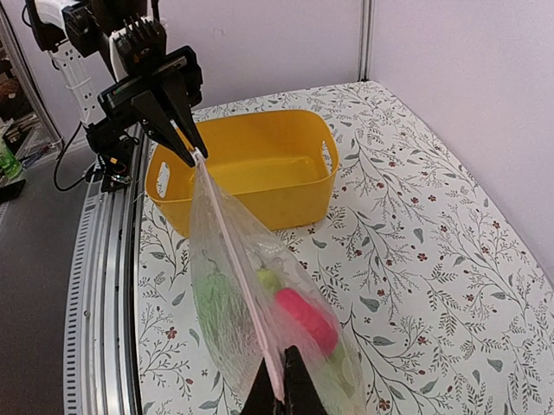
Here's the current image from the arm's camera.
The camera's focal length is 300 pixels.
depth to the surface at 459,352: 13 inches.
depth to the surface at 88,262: 19 inches.
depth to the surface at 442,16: 19 inches.
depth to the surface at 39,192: 25 inches.
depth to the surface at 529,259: 16 inches.
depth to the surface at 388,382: 13 inches.
